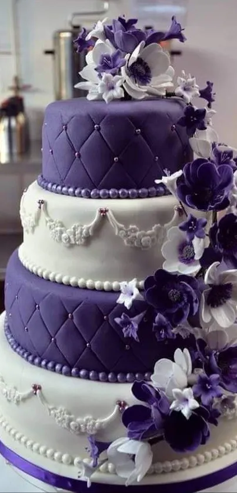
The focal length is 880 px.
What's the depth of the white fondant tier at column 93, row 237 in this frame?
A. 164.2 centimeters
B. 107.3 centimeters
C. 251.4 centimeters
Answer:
B.
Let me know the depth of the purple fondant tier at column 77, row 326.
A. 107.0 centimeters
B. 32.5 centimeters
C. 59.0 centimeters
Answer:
A.
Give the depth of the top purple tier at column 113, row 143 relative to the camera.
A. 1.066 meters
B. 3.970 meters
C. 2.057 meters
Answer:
A.
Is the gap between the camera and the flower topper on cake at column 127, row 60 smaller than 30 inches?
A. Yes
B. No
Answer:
B.
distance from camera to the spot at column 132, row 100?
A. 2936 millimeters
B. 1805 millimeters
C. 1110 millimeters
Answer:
C.
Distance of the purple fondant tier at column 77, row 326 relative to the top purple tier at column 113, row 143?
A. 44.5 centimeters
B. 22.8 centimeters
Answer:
B.
